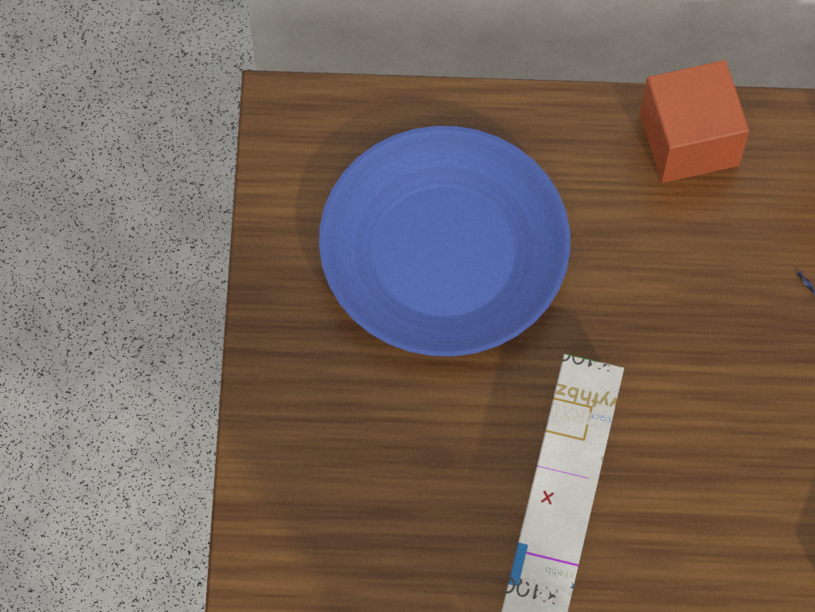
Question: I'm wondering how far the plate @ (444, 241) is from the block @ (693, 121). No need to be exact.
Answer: roughly 18 cm

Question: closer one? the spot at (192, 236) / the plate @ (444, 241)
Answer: the plate @ (444, 241)

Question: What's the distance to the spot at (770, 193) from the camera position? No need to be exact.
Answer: roughly 161 cm

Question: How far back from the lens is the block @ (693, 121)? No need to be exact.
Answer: roughly 157 cm

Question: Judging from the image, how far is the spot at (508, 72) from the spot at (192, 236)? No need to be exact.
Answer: roughly 66 cm

